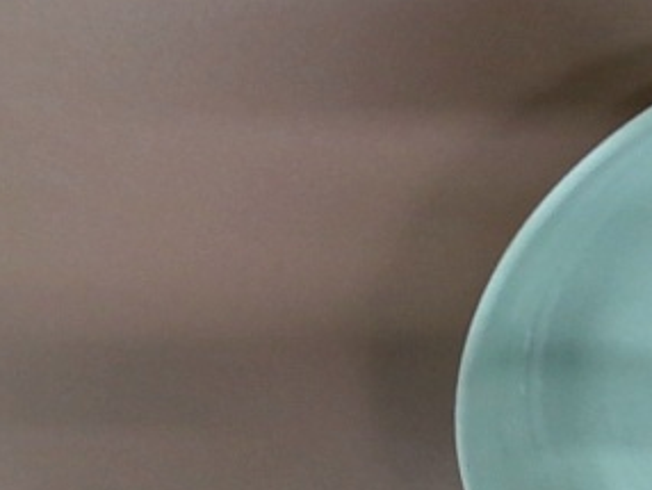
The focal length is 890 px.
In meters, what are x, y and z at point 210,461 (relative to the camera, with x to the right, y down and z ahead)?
(-0.034, 0.065, 0.269)

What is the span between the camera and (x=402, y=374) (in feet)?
0.805

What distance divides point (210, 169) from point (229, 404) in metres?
0.071

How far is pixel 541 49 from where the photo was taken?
0.669 ft

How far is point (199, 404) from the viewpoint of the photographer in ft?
0.860

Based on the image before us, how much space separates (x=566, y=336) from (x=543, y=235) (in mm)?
39

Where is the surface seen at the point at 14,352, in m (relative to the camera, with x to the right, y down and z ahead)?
(-0.089, 0.031, 0.266)

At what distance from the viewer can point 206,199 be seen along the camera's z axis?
0.236m

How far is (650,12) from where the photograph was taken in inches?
7.71

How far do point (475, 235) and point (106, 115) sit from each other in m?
0.099

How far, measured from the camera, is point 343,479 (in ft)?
0.864

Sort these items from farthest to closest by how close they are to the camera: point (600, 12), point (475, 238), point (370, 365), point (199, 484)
point (199, 484)
point (370, 365)
point (475, 238)
point (600, 12)

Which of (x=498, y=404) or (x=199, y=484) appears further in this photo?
(x=199, y=484)

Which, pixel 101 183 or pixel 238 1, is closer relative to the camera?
pixel 238 1

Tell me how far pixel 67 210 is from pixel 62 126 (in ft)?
0.076

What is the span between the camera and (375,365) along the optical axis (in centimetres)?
24.6

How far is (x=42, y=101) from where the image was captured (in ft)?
0.767

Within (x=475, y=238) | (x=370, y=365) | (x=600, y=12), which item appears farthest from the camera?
(x=370, y=365)

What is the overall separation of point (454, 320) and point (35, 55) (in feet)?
0.415

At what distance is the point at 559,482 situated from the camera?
0.787 feet

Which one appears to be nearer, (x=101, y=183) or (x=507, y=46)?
(x=507, y=46)

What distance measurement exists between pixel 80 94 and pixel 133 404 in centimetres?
9.2

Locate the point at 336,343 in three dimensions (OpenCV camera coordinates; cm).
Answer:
(0.3, 2.7, 24.5)
